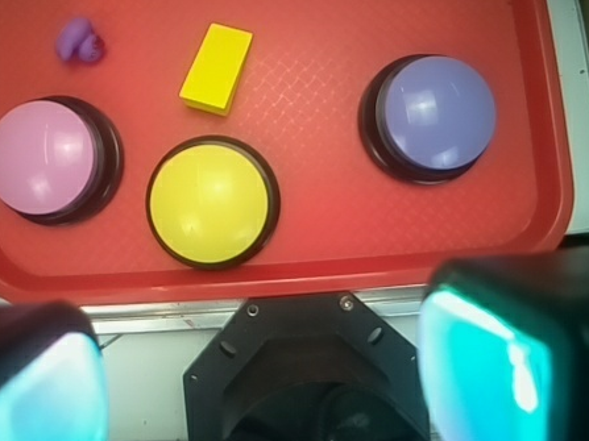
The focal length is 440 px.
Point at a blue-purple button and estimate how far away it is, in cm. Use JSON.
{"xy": [432, 112], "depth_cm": 26.5}
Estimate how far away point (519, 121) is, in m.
0.31
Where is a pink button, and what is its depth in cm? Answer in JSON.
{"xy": [46, 157], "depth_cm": 27.1}
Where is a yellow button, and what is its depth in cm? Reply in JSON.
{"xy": [210, 202], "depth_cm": 25.9}
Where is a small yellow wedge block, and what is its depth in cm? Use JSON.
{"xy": [216, 67], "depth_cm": 28.8}
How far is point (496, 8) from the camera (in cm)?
31.7
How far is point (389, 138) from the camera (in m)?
0.27
